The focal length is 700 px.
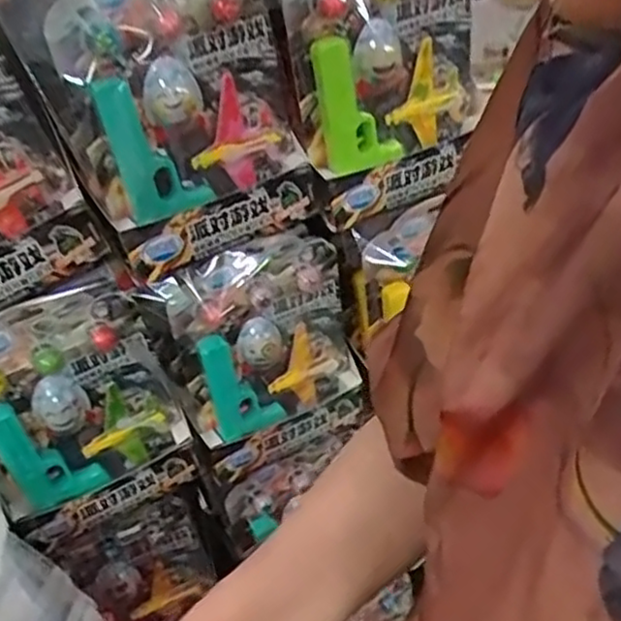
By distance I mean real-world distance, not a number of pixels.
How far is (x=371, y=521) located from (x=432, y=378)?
111 mm

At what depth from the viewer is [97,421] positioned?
52.7 cm

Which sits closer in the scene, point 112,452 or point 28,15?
point 28,15

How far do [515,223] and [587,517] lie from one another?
8.5 centimetres

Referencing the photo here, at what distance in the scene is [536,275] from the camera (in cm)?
21.6

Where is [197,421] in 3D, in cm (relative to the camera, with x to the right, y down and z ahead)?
(-9.5, 9.3, 57.7)

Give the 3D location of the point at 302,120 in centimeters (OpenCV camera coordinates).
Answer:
(-0.6, -13.6, 50.3)

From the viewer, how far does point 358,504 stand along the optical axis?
14.32 inches

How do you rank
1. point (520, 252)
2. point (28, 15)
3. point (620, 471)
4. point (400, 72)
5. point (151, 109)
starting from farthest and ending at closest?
point (400, 72) → point (151, 109) → point (28, 15) → point (520, 252) → point (620, 471)

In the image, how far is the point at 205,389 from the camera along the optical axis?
1.858 ft

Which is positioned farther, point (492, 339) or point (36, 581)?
point (36, 581)

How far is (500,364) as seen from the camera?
0.228 m

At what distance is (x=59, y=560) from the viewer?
1.864ft

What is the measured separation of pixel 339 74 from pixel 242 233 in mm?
128

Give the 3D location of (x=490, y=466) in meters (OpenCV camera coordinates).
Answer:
(0.067, 0.058, 0.261)

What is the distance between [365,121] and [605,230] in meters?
0.341

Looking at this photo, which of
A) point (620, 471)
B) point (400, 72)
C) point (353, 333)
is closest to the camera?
point (620, 471)

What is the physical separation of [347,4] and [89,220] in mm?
223

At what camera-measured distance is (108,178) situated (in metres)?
0.463

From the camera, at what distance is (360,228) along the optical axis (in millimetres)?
545

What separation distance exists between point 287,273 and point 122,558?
288mm

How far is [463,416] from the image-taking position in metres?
0.240

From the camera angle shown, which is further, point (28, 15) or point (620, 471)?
point (28, 15)
